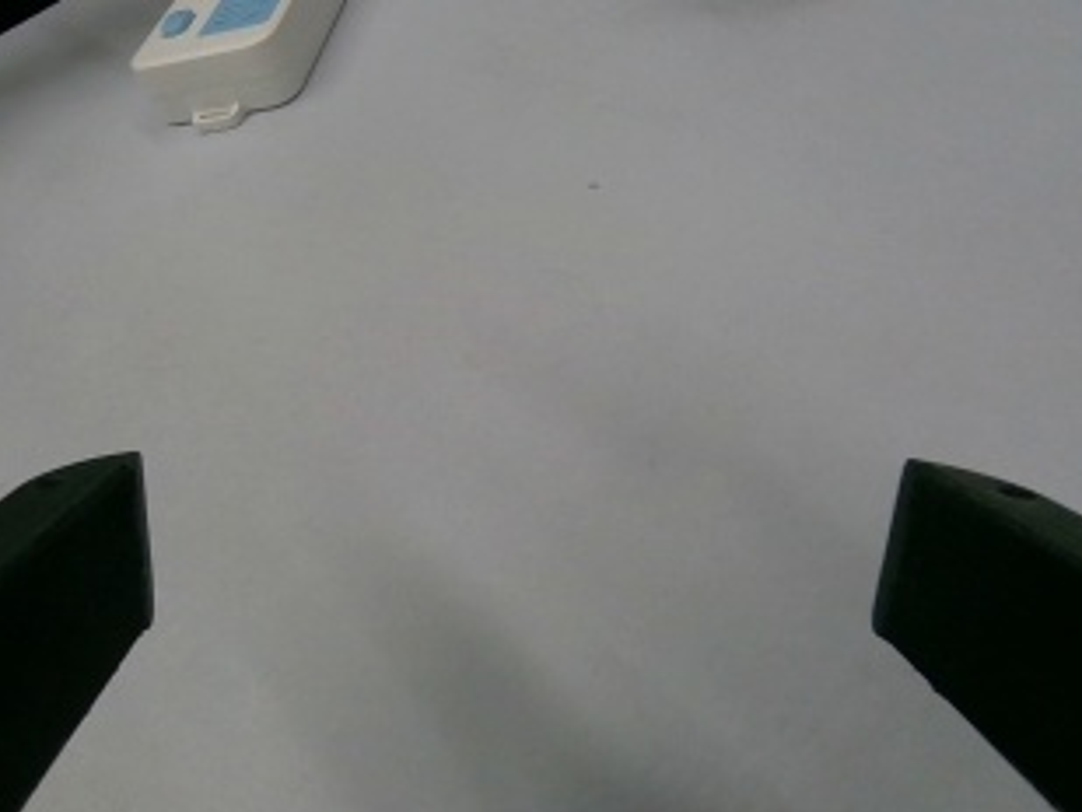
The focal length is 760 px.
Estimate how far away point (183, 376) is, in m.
0.234
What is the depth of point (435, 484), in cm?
18.3
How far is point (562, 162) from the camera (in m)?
0.241
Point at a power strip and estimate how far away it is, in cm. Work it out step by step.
Position in the image: (232, 43)
Endpoints: (131, 66), (313, 66)
Apparent span = 313 − 131 = 182 px
Physical span ≈ 7.6 cm
Depth = focal length × physical span ÷ apparent span = 760 × 7.6 ÷ 182 = 31.7 cm
